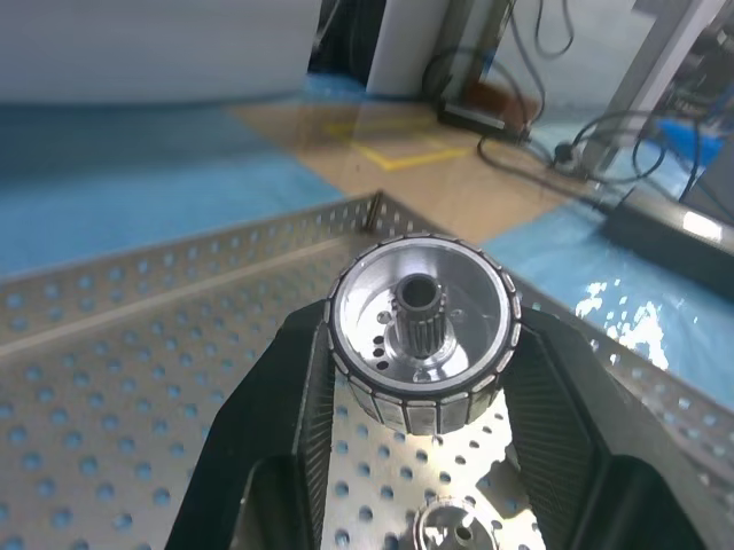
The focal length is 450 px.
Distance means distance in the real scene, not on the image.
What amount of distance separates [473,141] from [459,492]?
0.645 meters

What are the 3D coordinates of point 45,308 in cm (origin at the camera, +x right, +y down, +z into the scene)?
(-16.6, 1.5, 23.1)

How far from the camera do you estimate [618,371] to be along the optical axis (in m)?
0.303

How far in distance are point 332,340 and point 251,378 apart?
20 mm

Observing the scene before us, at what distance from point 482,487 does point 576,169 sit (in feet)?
2.131

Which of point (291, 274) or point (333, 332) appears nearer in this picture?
point (333, 332)

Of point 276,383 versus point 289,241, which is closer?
point 276,383

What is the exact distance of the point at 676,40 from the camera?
2.026 feet

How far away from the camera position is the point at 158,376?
0.230 meters

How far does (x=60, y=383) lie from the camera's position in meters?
0.213

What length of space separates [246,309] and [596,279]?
338mm

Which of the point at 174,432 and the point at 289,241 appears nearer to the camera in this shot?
the point at 174,432

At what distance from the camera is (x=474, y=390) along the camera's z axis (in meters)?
0.082

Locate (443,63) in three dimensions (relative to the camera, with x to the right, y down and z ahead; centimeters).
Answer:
(15.0, -42.4, 87.8)

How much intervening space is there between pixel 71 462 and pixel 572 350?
201 millimetres

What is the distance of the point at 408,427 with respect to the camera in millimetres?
90

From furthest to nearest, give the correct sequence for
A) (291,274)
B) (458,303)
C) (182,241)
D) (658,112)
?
(658,112)
(291,274)
(182,241)
(458,303)

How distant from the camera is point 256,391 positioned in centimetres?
7.1

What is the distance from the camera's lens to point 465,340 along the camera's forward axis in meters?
0.092

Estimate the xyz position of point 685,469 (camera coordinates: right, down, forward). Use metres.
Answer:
(0.045, 0.027, 0.063)

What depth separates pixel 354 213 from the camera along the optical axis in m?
0.380

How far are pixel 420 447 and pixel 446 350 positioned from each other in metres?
0.157

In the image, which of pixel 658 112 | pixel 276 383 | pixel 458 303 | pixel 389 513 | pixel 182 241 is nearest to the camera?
pixel 276 383
